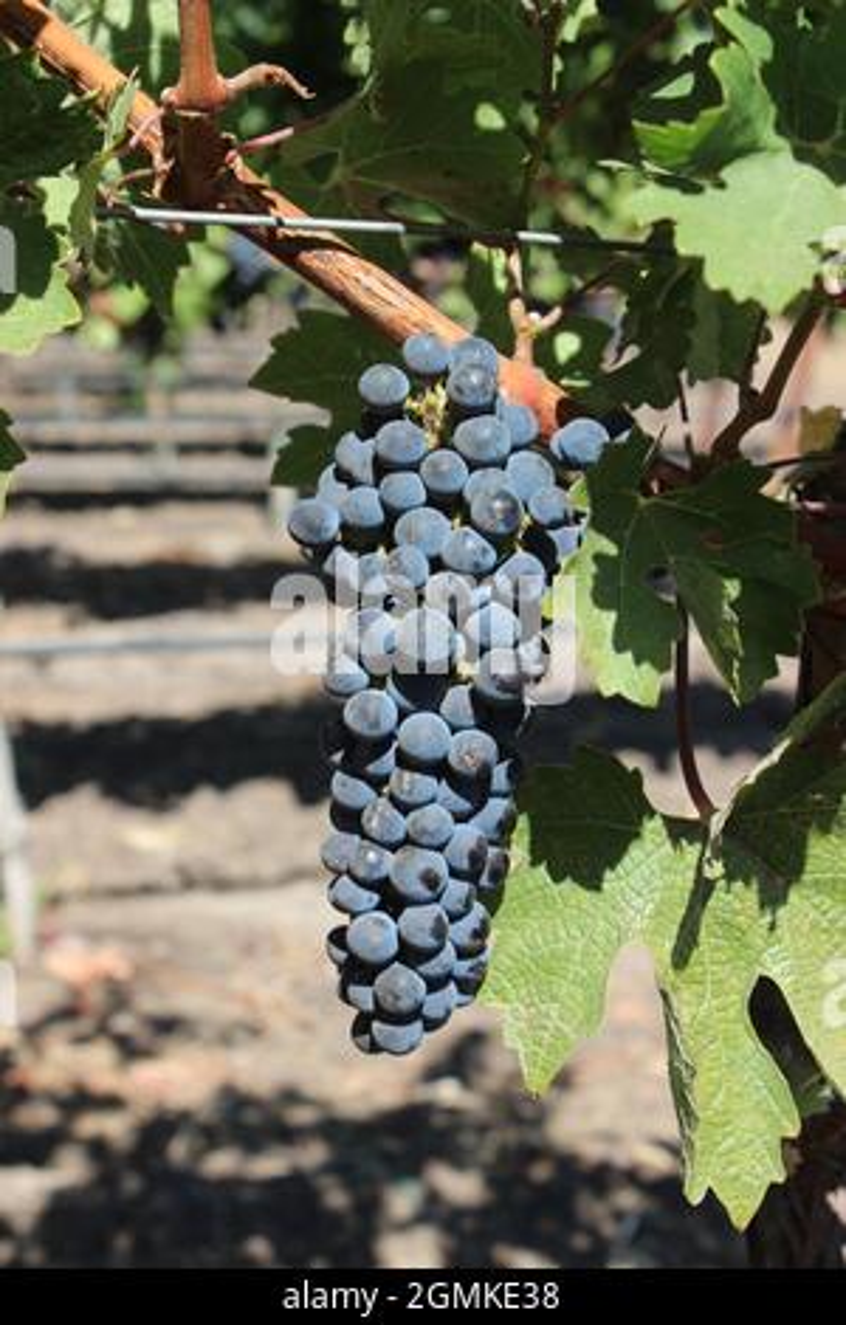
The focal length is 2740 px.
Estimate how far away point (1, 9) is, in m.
0.689
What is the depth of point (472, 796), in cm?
69.3
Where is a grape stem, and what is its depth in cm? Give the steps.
Location: (689, 723)
Endpoints: (678, 599), (703, 821)
Span in pixels = √((703 - 678)² + (821 - 599)²) = 223 px
True span ≈ 6.1 cm
Depth = focal length · true span / span in pixels = 2740 · 6.1 / 223 = 75.0 cm
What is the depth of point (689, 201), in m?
0.594
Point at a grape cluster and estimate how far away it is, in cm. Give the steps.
Location: (432, 669)
Endpoints: (399, 1052), (461, 342)
Span in pixels = √((461 - 399)² + (1052 - 342)²) = 713 px
True span ≈ 17.7 cm
Depth = focal length · true span / span in pixels = 2740 · 17.7 / 713 = 68.0 cm
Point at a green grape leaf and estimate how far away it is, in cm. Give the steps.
Location: (703, 568)
Endpoints: (585, 545), (802, 613)
Span in pixels = √((802 - 585)² + (613 - 545)²) = 227 px
True span ≈ 5.7 cm
Depth = focal length · true span / span in pixels = 2740 · 5.7 / 227 = 68.8 cm
